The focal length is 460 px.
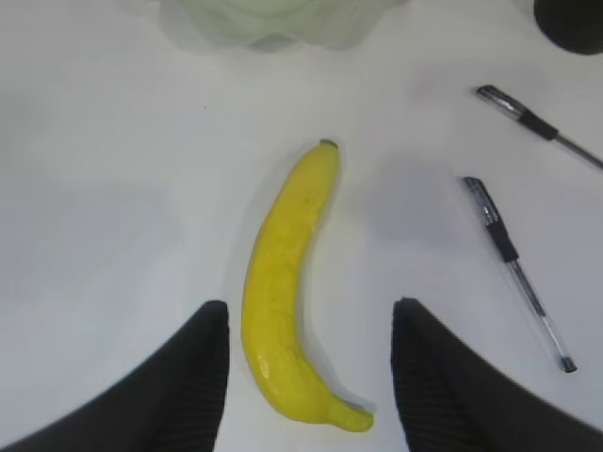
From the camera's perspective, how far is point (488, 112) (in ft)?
1.21

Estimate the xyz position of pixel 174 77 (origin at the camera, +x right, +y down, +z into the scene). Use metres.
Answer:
(-0.100, -0.105, 0.366)

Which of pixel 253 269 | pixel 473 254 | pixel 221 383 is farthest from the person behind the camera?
pixel 473 254

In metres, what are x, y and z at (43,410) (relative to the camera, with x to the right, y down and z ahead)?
(-0.168, 0.129, 0.303)

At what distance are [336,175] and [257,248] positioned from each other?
8.0cm

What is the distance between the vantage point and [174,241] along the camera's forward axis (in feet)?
1.09

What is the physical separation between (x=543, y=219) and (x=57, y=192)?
14.07 inches

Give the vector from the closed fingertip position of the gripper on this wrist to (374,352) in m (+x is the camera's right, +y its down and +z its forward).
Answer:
(0.047, 0.066, 0.199)

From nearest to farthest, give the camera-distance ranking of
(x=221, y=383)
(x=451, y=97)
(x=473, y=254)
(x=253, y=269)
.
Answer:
1. (x=221, y=383)
2. (x=253, y=269)
3. (x=473, y=254)
4. (x=451, y=97)

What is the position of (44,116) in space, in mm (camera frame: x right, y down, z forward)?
(-195, -71, 353)

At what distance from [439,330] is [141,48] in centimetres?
35.0

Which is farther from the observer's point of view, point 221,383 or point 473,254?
point 473,254

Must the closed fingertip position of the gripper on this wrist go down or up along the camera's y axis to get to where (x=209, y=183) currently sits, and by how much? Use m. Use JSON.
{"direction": "up", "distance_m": 0.052}

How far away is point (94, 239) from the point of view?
13.05 inches

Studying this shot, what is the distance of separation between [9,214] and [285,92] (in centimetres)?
22.0

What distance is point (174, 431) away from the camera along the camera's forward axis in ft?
0.25

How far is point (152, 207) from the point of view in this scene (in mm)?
339

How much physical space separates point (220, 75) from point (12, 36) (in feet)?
0.55

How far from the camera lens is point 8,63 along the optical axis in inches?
14.32

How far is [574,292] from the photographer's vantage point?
0.34 m

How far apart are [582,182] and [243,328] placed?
0.903ft

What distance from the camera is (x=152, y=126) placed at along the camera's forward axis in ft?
1.16

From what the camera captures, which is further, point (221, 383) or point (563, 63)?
point (563, 63)

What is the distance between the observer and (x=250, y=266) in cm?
30.4

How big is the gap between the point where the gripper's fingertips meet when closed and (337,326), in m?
0.21

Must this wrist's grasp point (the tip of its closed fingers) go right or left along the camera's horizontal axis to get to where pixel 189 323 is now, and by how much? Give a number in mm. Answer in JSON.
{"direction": "left", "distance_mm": 27}

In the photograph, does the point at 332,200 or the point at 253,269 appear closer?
the point at 253,269
